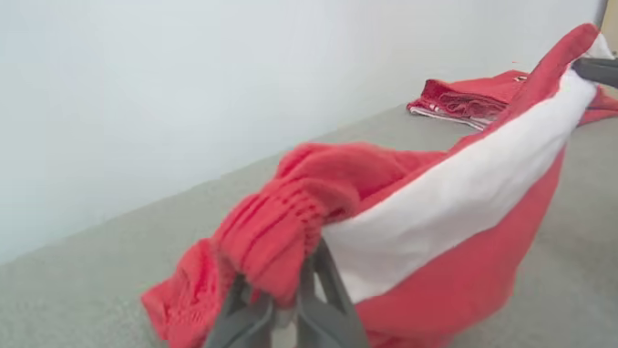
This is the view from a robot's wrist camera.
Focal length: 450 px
What is the Euclidean distance between the surface at (x=121, y=107) and the surface at (x=359, y=74)? Approximately 16.1 in.
What is the Euclidean distance between the surface at (x=252, y=152) and the surface at (x=398, y=128)? Approximately 9.6 in.
What is the Euclidean distance between the surface at (x=588, y=279) and the surface at (x=258, y=73)? Approximately 19.2 in.
If I'm looking through this camera, how far away is the surface at (x=588, y=279)? Approximately 12.1 in.
in the picture how much farther away the surface at (x=252, y=152) is than the surface at (x=398, y=128) Approximately 5.9 in.
What distance separates the surface at (x=359, y=74) from the camera? Approximately 31.1 in.
Need the closer of the surface at (x=121, y=107) and the surface at (x=480, y=215) to the camera. The surface at (x=480, y=215).
The surface at (x=258, y=73) — depth? Approximately 25.8 in.
